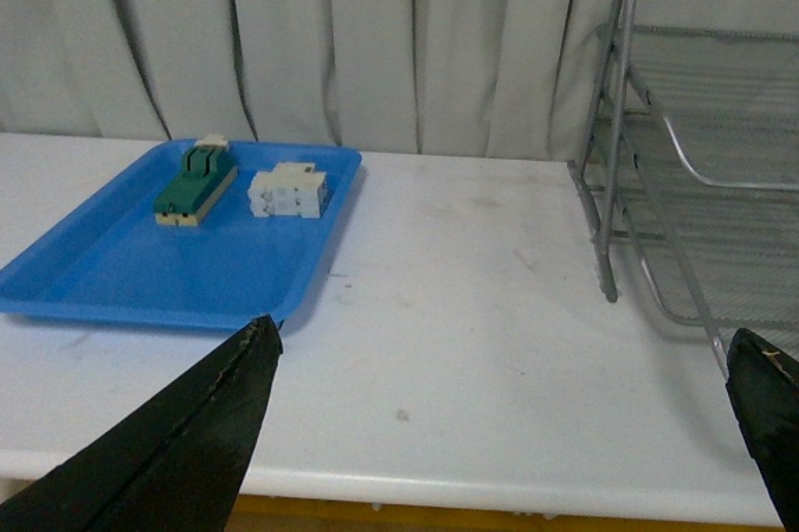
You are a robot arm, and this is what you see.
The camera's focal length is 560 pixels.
Find a glossy blue tray. Give the pixel, then the depth in centimeters.
Answer: (x=99, y=277), 52.1 centimetres
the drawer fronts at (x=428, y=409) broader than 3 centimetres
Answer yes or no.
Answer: can't see any drawer fronts
Locate a white block and estimate the distance from the camera (centimeters).
Answer: (x=288, y=193), 59.2 centimetres
width of the green-and-cream strip at (x=193, y=185), in centimeters?
Answer: 5.4 centimetres
